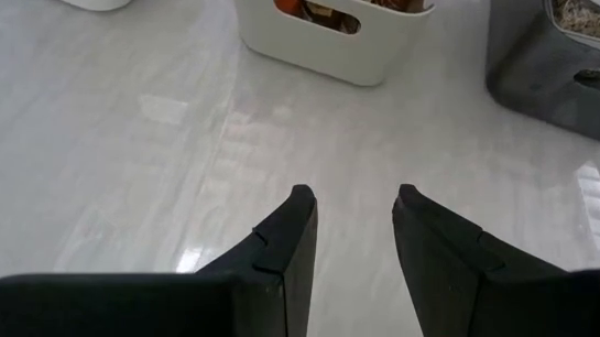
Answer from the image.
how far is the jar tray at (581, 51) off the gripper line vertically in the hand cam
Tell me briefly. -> The jar tray at (581, 51) is 3.3 cm up.
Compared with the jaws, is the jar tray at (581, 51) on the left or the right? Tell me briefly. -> right
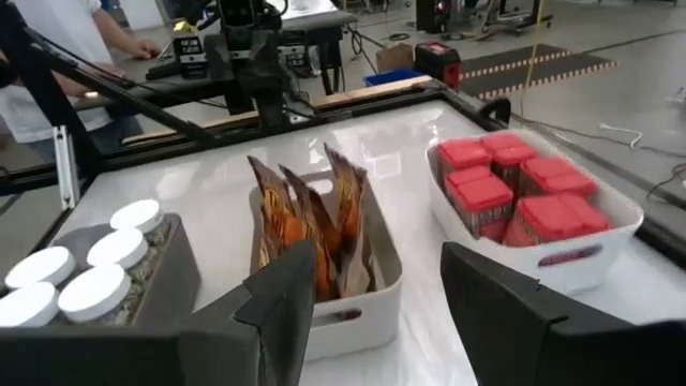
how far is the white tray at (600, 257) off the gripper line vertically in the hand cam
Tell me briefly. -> The white tray at (600, 257) is 10.5 cm down.
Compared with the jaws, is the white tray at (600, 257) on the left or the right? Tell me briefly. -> right
